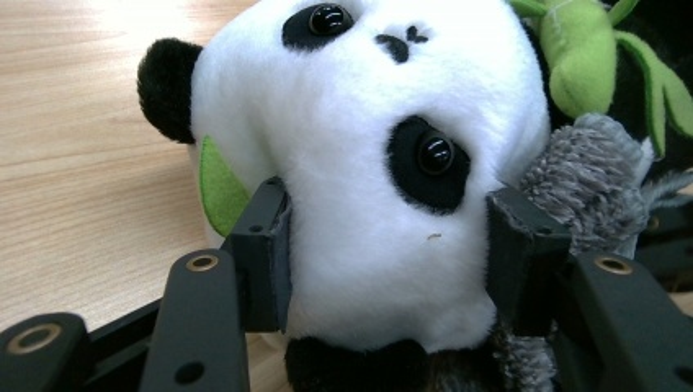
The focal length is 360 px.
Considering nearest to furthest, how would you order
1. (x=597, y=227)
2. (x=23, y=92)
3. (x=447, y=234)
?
(x=447, y=234) < (x=597, y=227) < (x=23, y=92)

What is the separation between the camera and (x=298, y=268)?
0.087m

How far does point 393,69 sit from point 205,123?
0.232 ft

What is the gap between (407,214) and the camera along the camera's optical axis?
0.267ft

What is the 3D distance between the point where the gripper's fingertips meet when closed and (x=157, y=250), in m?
0.089

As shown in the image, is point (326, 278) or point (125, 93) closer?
point (326, 278)

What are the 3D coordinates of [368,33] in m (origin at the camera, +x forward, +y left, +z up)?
(0.100, -0.006, 0.046)

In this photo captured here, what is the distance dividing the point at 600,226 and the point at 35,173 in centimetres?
20.1

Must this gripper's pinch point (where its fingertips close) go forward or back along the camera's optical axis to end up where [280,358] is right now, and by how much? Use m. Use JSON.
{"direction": "forward", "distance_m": 0.020}

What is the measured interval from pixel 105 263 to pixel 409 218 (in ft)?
0.384

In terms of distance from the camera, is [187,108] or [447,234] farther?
[187,108]

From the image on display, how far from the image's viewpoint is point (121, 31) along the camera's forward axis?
18.9cm

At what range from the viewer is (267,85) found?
0.110m

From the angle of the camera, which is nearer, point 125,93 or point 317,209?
point 317,209

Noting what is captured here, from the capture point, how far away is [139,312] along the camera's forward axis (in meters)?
0.071

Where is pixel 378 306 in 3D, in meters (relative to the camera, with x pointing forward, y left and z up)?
(0.091, -0.008, -0.028)

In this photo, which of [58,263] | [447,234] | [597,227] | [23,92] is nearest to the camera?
[447,234]

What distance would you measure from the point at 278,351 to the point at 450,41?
121 mm

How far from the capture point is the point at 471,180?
0.266 ft

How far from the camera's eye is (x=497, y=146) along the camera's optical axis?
3.40 inches

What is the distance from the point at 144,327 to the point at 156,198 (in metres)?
0.092

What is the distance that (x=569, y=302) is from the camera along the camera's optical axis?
6.3 cm

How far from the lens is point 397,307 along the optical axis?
9.4 cm

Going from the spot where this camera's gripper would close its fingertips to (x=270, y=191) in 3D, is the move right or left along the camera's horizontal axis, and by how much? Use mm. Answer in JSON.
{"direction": "left", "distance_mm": 29}

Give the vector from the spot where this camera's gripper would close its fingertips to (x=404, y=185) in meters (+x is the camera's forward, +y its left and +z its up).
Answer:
(-0.032, -0.004, 0.010)

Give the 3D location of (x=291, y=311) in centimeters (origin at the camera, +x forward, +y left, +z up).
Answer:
(9.1, 1.4, -2.9)

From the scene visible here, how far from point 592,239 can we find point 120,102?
0.199 meters
